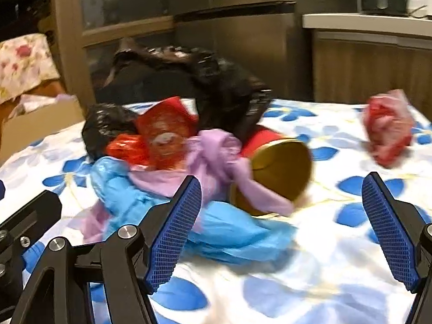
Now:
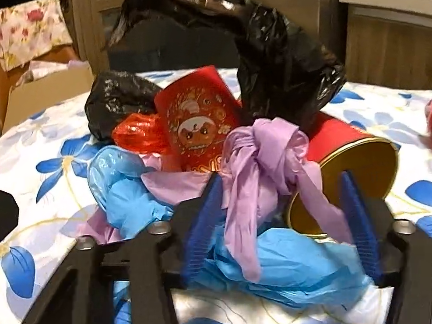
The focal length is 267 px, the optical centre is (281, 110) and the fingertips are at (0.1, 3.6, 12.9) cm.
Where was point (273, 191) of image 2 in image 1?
[216, 179]
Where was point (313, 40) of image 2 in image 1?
[245, 72]
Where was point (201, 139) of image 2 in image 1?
[169, 148]
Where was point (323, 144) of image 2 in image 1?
[253, 145]
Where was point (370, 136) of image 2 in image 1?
[285, 138]
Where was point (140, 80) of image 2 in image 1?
[125, 110]
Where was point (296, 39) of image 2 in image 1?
[230, 73]
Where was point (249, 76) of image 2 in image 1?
[200, 102]
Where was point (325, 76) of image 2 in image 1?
[254, 98]
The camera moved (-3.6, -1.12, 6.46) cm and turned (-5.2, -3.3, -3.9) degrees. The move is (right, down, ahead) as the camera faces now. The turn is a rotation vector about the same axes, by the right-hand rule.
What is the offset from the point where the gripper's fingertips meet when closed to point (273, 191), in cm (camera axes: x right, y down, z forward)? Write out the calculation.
In image 1: (216, 179)
Lens distortion: too large to triangulate
Estimated depth ≈ 12.7 cm
Right of the camera = (x − centre x) × depth / focal length = (273 − 281) × 12.7 / 267 = -0.4 cm
Down from the camera = (y − centre y) × depth / focal length = (191 − 110) × 12.7 / 267 = 3.9 cm
From the fingertips = (right, down, depth) − fingertips = (-0.4, 3.9, 12.7) − (0.1, 3.6, 12.9) = (-0.5, 0.3, -0.2) cm
Between the fingers? yes
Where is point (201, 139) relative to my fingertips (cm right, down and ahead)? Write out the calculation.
In image 1: (169, 148)
Lens distortion: small
Without the rotation = (169, 148) rotated by (5.2, 3.3, 3.9) degrees = (186, 116)
Disparity in y = 116 − 139 = -23 px
Pixels from centre = 116 − 110 = 6 px
Depth = (focal length × move down − pixels from centre × move ahead) / disparity = (267 × (-1.12) − 6 × 6.46) / (-23) = (-299.04 − 38.76) / (-23) = -337.8 / (-23) = 14.7 cm
Right of the camera ≈ -4.6 cm
Down from the camera ≈ 1.7 cm
From the fingertips = (right, down, depth) − fingertips = (-4.6, 1.7, 14.7) − (0.1, 3.6, 12.9) = (-4.7, -1.9, 1.8) cm
Between the fingers? no
